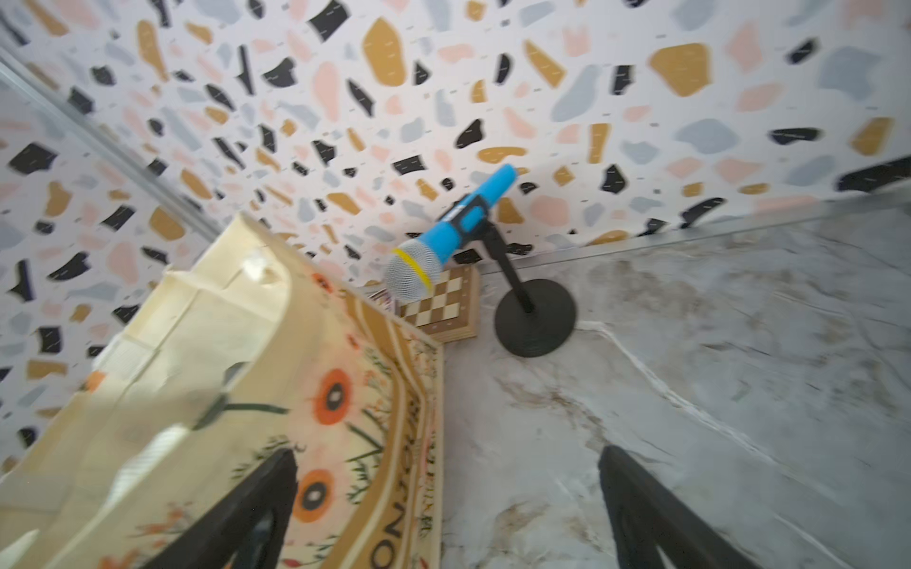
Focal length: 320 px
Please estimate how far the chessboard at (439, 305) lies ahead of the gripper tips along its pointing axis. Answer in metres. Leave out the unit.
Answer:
0.382
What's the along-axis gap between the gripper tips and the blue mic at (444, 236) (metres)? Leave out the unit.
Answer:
0.226
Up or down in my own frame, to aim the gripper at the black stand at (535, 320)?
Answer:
down
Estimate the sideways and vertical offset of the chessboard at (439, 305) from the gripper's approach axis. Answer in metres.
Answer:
0.019 to the left / 0.171 down
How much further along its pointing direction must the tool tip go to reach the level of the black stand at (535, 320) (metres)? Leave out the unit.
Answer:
0.299
